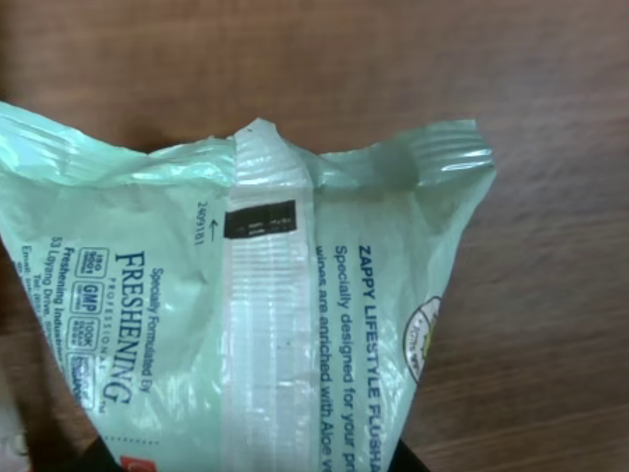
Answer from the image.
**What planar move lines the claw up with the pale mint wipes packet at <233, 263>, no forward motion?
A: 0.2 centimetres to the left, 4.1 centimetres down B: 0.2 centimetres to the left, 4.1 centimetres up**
B: 0.2 centimetres to the left, 4.1 centimetres up

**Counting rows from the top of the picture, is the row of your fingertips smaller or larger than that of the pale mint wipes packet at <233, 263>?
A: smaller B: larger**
B: larger

